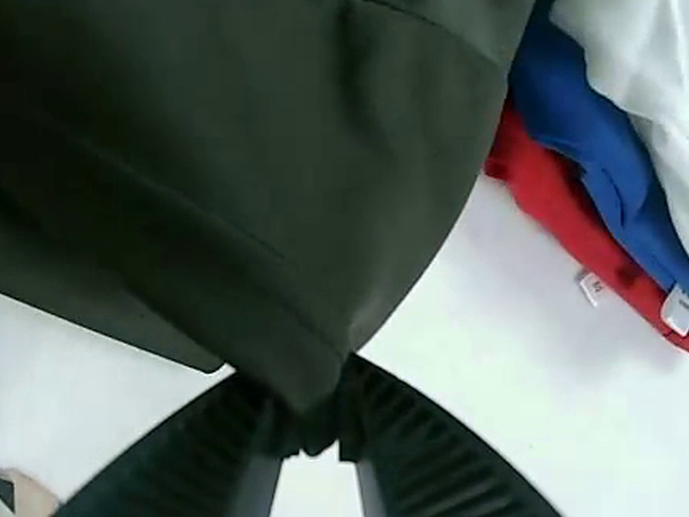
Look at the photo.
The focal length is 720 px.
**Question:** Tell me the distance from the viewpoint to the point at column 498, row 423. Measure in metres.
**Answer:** Approximately 0.25 metres.

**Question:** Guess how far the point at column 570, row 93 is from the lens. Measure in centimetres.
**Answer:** Close to 19 centimetres.

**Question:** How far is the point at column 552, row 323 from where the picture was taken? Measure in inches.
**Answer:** It's roughly 10 inches from the lens.

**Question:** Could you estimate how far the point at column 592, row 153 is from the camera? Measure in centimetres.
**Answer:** Its depth is about 19 centimetres.

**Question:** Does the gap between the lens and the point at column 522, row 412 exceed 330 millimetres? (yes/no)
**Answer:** no

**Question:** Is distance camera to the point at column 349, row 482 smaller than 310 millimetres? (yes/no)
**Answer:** yes

